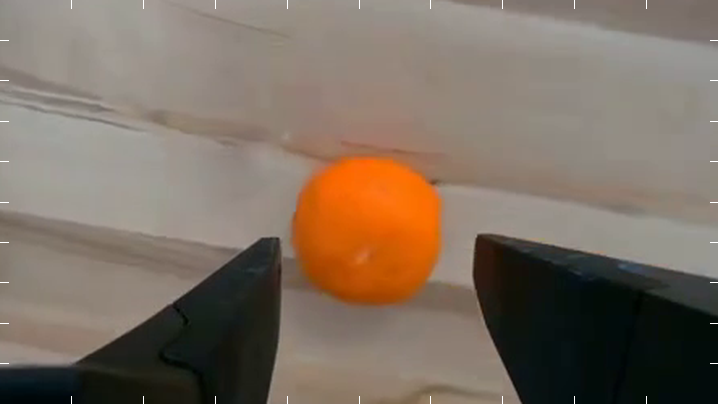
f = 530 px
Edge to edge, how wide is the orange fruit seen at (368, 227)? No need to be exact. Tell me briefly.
My estimate is 43 millimeters.

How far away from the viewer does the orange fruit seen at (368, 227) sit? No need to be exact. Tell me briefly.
Maybe 146 millimeters.

